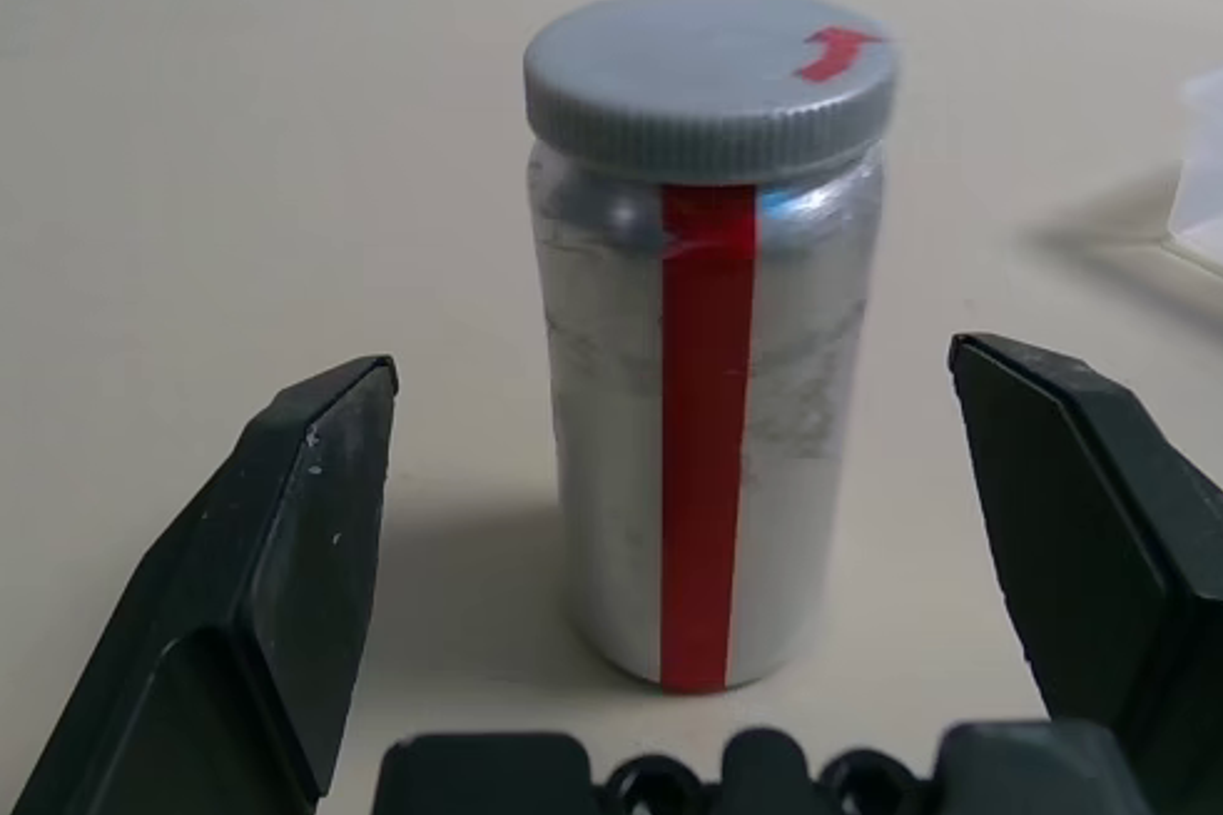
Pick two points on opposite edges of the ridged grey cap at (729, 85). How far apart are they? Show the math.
True size ≈ 4.7 cm
Endpoints: (526, 85), (892, 85)
Apparent size = 892 − 526 = 366 px
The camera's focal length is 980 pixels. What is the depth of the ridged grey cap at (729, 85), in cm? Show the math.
Depth = focal length × true size / apparent size = 980 × 4.7 / 366 = 12.6 cm
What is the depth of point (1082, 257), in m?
0.312
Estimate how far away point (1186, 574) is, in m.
0.079
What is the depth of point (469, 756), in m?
0.065
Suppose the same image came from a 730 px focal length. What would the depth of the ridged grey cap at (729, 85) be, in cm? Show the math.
Depth = focal length × true size / apparent size = 730 × 4.7 / 366 = 9.4 cm
